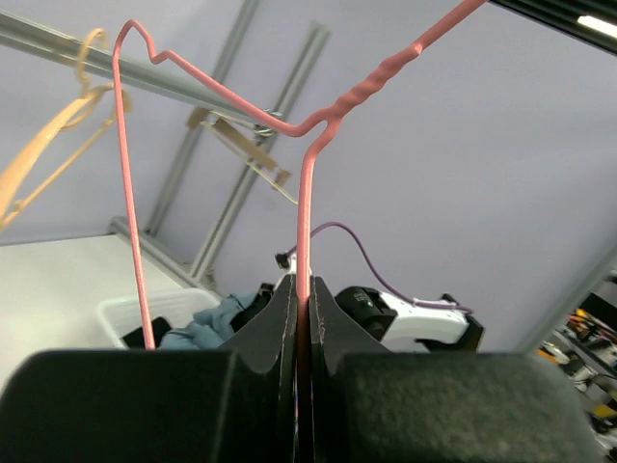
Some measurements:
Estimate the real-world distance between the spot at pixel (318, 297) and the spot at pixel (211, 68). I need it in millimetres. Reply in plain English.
Estimated: 1097 millimetres.

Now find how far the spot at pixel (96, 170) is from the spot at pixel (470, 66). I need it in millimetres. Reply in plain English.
About 917 millimetres apart.

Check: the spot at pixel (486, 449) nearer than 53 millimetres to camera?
Yes

